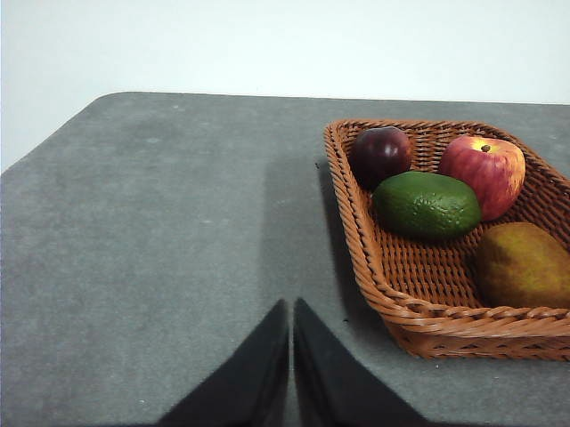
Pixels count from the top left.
hey which is further back, the red-yellow apple at (483, 172) or the wicker basket at (419, 325)
Return JSON.
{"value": "red-yellow apple"}
I need to know if the dark plum at (380, 154) is closer than 20 centimetres to the camera. Return JSON.
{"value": false}
Does the green fruit at (427, 205) sit beyond the 50 centimetres mark from the camera? Return JSON.
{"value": false}
Calculate the distance from the yellowish fruit at (521, 265) to the wicker basket at (419, 325). Give it in centimetres. Return JSON.
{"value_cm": 9.7}
What's the camera depth reading for the yellowish fruit at (521, 265)? Give it in centimetres. Return JSON.
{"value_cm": 25.2}
